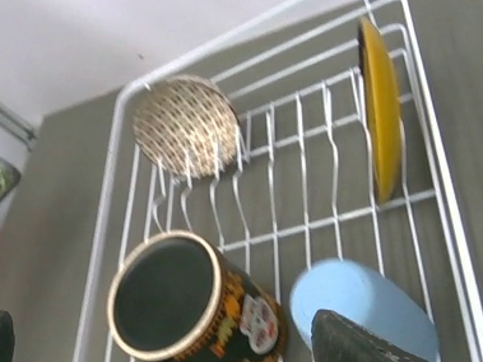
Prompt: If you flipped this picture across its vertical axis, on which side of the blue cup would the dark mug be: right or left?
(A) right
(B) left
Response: A

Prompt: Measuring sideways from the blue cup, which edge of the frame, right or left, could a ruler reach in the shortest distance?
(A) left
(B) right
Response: B

